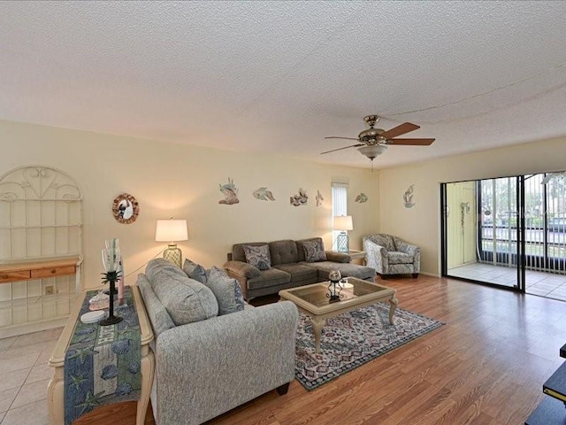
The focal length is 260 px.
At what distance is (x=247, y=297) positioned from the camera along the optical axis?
372 cm

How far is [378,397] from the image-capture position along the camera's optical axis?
6.57ft

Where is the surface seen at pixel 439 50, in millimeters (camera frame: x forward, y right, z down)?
(1775, 1059, -1095)

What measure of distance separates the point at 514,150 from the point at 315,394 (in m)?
5.00

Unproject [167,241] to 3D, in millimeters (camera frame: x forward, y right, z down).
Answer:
(3674, -1612, 401)

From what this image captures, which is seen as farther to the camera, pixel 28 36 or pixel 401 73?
pixel 401 73

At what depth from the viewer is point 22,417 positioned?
182 centimetres

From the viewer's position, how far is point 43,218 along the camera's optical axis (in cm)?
327

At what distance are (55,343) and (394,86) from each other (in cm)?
436

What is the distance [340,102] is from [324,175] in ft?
10.5

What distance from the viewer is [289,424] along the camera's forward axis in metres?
1.75

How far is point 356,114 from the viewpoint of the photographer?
9.50ft

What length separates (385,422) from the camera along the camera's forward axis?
1.77 metres

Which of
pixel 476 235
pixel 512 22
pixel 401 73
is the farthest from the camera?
pixel 476 235

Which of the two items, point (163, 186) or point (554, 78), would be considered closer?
point (554, 78)

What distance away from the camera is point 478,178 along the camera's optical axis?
4.88 metres

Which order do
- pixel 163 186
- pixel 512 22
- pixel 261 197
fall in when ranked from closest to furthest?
pixel 512 22
pixel 163 186
pixel 261 197

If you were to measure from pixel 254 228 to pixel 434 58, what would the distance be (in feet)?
12.0

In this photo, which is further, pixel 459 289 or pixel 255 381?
pixel 459 289

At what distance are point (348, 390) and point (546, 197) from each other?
5.32m

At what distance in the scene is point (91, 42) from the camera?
169 cm

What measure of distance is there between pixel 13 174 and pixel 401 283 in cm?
606

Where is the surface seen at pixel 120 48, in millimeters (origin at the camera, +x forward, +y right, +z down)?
(1739, -1073, -1085)
